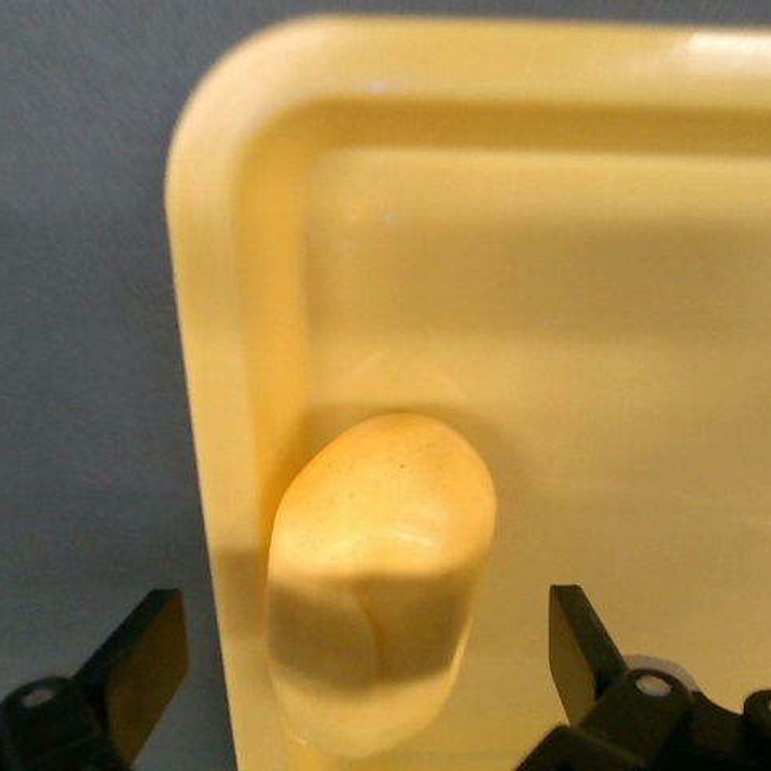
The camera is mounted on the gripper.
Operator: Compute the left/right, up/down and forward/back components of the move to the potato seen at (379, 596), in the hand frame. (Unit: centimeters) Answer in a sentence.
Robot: Move the gripper 0.4 cm to the right, 1.5 cm up and 1.5 cm back.
